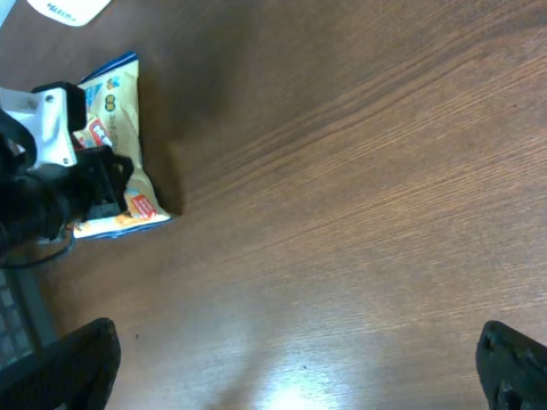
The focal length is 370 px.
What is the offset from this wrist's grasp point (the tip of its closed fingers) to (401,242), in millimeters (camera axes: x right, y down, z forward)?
(103, -3, 211)

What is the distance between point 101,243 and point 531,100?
1.780ft

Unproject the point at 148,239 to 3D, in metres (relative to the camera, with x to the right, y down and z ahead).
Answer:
(-0.161, 0.045, 0.491)

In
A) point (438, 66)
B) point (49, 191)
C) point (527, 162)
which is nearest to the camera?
point (527, 162)

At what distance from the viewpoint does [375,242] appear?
0.319 m

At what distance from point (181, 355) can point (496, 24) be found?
1.606ft

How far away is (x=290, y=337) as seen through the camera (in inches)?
15.21

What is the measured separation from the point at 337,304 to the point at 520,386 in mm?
280

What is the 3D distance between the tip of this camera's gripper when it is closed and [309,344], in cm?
30.1

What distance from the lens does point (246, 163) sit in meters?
0.385

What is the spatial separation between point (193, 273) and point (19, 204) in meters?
0.208

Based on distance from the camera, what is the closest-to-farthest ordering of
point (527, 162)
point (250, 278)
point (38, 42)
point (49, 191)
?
point (527, 162), point (49, 191), point (250, 278), point (38, 42)

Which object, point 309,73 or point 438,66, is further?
point 309,73

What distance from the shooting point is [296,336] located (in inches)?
15.01

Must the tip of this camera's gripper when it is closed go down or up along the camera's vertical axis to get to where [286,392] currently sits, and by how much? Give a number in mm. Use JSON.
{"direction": "down", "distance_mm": 169}

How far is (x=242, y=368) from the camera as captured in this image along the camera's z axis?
0.432m

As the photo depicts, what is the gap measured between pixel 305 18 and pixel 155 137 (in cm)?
23.1

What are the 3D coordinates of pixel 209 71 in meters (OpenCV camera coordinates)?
(-0.067, -0.142, 0.396)

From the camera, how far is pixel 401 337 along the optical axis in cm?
31.8

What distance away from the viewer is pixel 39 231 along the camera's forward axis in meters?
0.302

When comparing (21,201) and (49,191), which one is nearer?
(21,201)

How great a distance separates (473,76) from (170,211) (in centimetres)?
35.3

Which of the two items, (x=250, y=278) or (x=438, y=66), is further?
(x=250, y=278)

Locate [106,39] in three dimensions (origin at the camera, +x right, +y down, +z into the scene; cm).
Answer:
(-21.2, -21.1, 48.1)

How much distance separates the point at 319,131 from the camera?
0.334 meters

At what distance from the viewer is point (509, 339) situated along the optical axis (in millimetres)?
79

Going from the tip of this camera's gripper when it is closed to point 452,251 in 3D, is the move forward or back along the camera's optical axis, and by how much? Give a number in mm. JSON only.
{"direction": "forward", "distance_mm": 190}
